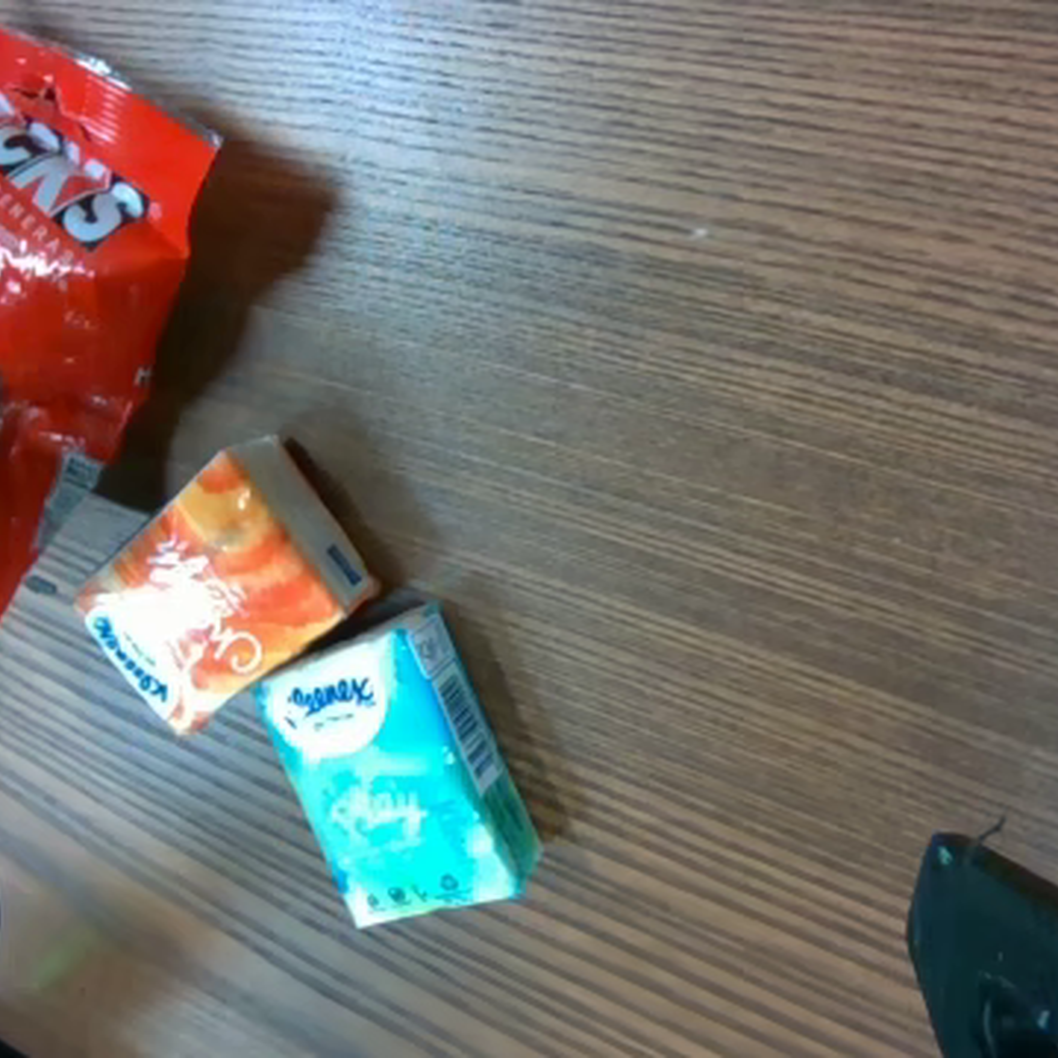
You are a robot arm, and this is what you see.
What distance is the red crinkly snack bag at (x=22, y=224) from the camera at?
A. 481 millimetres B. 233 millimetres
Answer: B. 233 millimetres
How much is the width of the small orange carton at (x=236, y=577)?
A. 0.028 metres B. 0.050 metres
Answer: B. 0.050 metres
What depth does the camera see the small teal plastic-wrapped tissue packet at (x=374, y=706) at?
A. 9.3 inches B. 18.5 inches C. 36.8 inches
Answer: A. 9.3 inches
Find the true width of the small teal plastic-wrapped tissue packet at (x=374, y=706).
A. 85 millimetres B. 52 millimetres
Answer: B. 52 millimetres
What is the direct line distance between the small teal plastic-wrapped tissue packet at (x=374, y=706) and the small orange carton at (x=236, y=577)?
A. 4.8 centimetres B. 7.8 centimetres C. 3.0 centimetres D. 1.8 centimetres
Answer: A. 4.8 centimetres
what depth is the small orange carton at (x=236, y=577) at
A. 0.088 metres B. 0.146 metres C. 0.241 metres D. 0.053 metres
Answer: C. 0.241 metres
